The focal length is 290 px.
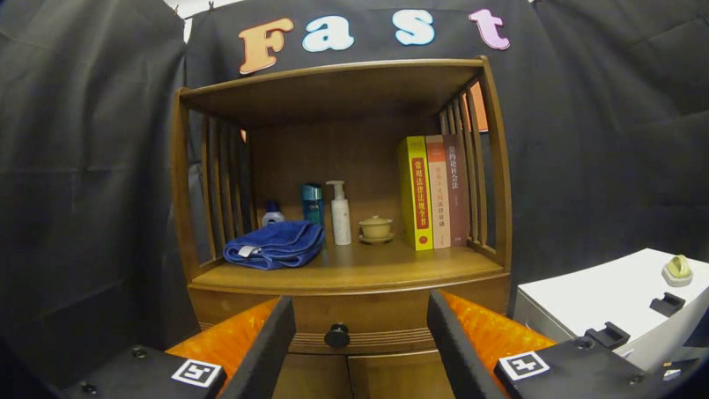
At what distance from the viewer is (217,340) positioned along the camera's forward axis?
0.09m

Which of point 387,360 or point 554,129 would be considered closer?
point 387,360

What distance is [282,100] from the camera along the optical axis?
0.58m

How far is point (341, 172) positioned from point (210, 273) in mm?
468

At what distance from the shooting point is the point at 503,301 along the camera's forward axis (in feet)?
1.38

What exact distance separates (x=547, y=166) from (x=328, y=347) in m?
1.20

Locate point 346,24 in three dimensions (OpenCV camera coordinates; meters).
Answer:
(-0.042, -0.958, 1.141)

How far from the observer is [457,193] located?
62.3cm

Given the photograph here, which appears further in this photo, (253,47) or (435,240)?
(253,47)

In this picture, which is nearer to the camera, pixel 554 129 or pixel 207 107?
pixel 207 107

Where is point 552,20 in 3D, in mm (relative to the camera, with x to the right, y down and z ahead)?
(1129, -1143, 1020)

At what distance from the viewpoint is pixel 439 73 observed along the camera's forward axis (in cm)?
47.6

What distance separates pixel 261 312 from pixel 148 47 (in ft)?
4.83

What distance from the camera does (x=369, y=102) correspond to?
2.112ft

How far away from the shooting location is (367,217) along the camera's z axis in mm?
805

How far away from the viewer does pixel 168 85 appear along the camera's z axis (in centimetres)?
105.4

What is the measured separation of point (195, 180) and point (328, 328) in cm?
98.2

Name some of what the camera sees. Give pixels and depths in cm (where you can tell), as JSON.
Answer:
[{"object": "white table", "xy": [615, 298]}, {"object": "small lidded cup", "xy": [376, 228], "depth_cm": 72.7}, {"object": "dark round knob", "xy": [337, 336], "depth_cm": 39.8}, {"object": "folded blue towel", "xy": [276, 244], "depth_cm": 56.8}, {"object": "wooden cabinet", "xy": [351, 270], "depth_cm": 52.4}, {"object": "countertop", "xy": [395, 264], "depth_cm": 54.0}]
